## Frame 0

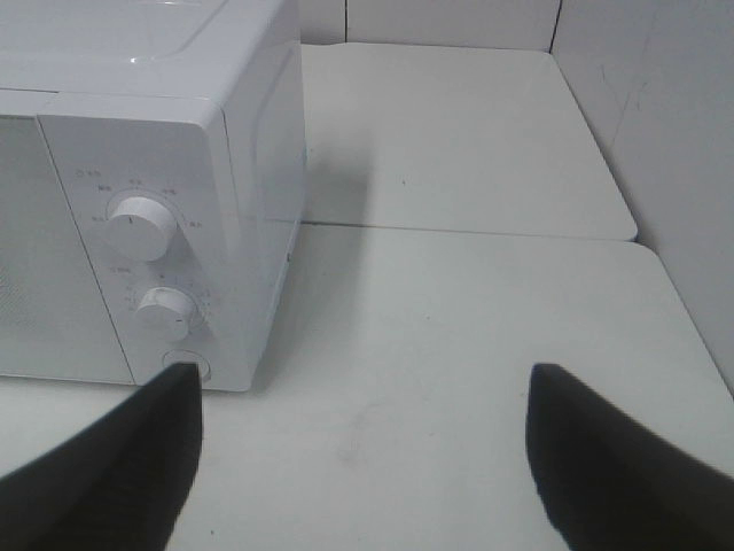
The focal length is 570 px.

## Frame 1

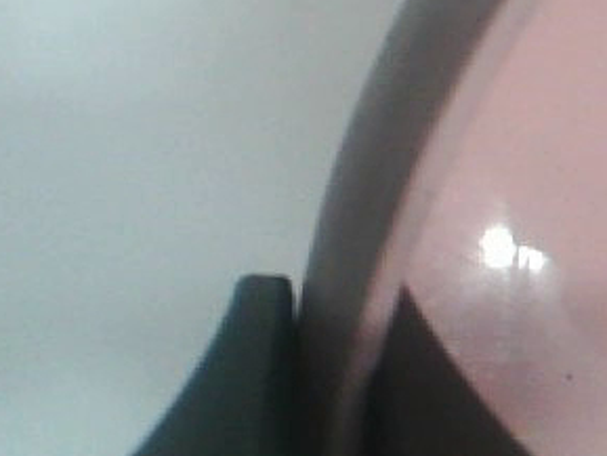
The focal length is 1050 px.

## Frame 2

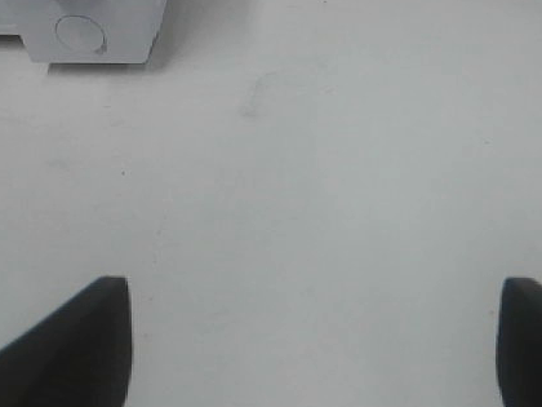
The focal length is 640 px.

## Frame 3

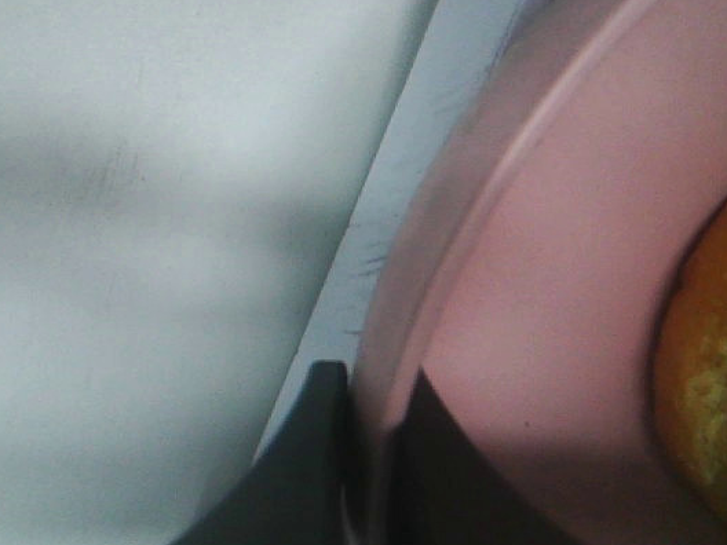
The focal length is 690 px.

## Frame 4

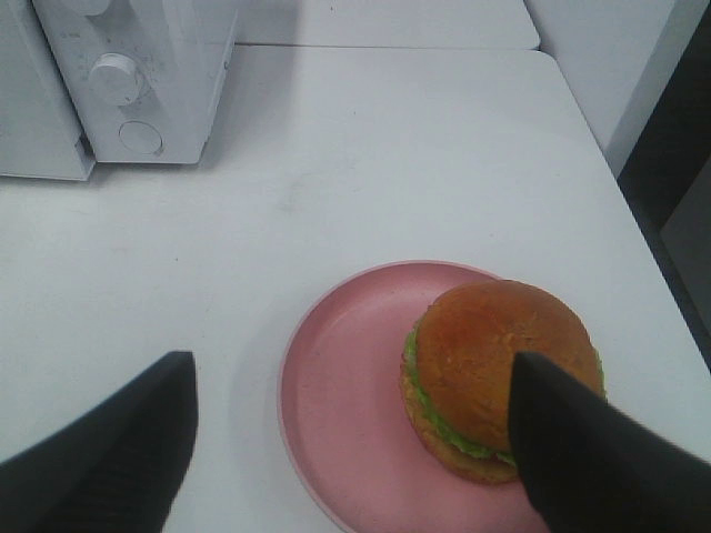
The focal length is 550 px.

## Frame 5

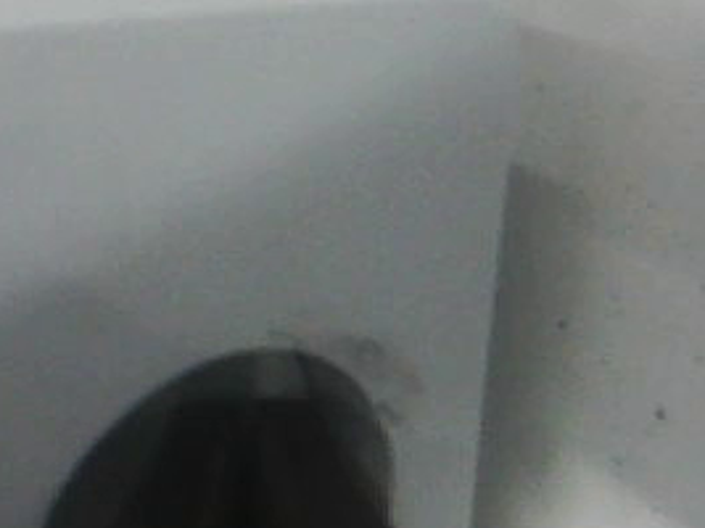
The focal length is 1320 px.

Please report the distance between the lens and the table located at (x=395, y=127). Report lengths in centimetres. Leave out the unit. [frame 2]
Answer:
48.7
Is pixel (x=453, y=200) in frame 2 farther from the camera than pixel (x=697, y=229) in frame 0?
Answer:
no
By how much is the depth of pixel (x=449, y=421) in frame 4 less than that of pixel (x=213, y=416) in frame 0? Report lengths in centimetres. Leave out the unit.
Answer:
15.7
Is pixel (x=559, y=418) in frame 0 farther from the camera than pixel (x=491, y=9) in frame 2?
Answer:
no
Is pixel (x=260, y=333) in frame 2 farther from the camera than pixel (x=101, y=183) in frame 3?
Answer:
yes
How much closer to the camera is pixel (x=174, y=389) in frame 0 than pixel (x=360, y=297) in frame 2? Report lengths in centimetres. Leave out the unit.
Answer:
29.6
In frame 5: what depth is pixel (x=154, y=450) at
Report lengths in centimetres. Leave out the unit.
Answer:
10.6
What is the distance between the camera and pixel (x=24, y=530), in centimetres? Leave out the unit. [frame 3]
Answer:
18.4
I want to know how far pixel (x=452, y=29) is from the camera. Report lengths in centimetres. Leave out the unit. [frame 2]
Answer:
56.0
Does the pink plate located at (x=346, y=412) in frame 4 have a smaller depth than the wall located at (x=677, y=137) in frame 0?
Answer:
yes
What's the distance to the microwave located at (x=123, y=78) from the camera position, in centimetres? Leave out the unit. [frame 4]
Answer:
43.1
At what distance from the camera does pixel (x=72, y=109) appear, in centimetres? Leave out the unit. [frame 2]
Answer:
51.5
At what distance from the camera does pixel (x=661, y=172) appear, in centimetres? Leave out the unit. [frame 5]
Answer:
13.2
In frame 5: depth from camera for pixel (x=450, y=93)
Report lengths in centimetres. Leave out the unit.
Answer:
11.6
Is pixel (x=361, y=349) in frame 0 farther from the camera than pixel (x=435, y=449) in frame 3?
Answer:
yes
